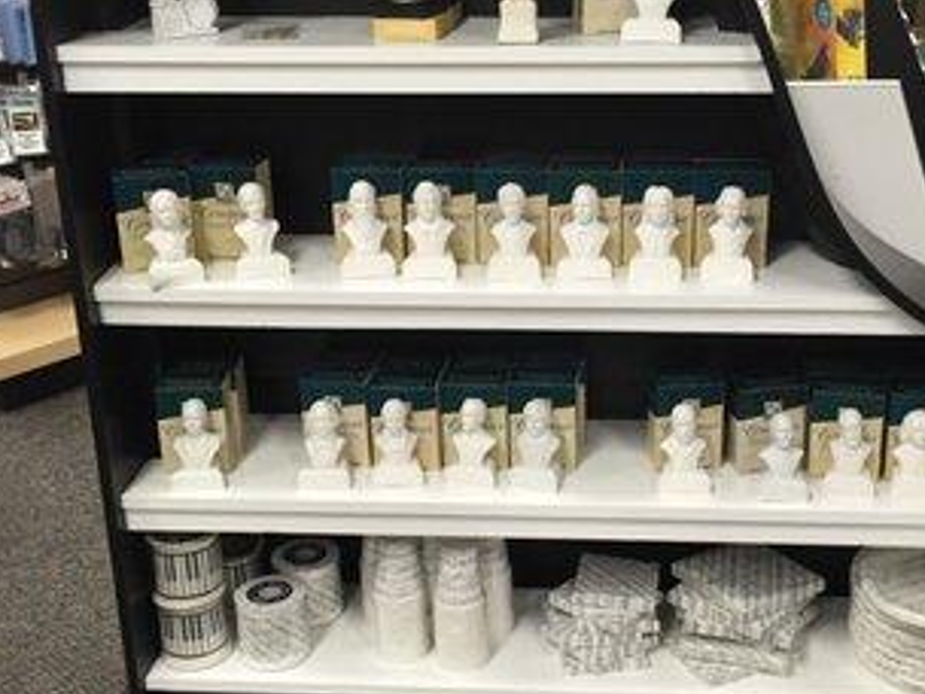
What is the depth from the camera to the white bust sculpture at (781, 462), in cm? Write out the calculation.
Edge pixels: (784, 410), (784, 502)
True span across the view ≈ 13.4 cm
Apparent span = 502 − 410 = 92 px
Focal length ≈ 1390 px
Depth = focal length × true span / apparent span = 1390 × 13.4 / 92 = 202.5 cm
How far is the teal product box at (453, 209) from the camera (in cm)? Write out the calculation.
Edge pixels: (460, 162), (460, 264)
True span across the view ≈ 15.0 cm
Apparent span = 264 − 162 = 102 px
Depth = focal length × true span / apparent span = 1390 × 15.0 / 102 = 204.4 cm
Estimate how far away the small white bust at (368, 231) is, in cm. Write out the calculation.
Edge pixels: (366, 180), (365, 280)
True span across the view ≈ 14.3 cm
Apparent span = √((366 − 365)² + (280 − 180)²) = 100 px
Depth = focal length × true span / apparent span = 1390 × 14.3 / 100 = 198.8 cm
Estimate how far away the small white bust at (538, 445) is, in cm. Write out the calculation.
Edge pixels: (543, 398), (532, 491)
True span across the view ≈ 14.0 cm
Apparent span = √((543 − 532)² + (491 − 398)²) = 94 px
Depth = focal length × true span / apparent span = 1390 × 14.0 / 94 = 207.0 cm
